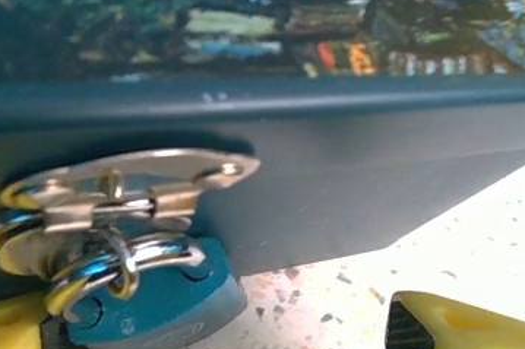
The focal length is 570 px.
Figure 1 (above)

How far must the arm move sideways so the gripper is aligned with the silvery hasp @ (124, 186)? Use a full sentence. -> In the left-right direction, the silvery hasp @ (124, 186) is displaced from the claw by 1.0 cm to the left.
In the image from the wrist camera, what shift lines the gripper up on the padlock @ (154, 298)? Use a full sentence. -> The in-plane displacement between the gripper axis and the padlock @ (154, 298) amounts to 1.0 cm to the left and 1.6 cm up.
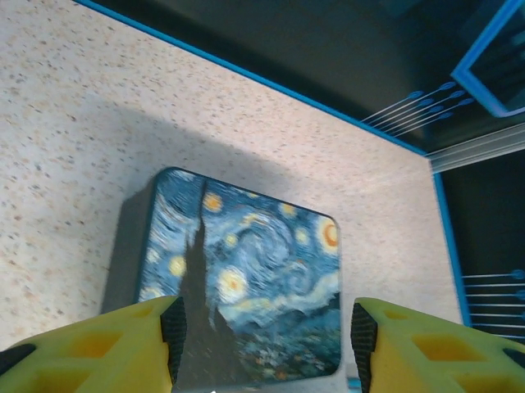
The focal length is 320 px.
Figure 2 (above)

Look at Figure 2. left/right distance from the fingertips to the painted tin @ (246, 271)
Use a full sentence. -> Measured left/right from the fingertips, the painted tin @ (246, 271) sits 1.4 cm to the left.
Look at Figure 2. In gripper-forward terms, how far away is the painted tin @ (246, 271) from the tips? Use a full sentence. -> For the fingertips to be even with the painted tin @ (246, 271), the arm must advance 10.1 cm.
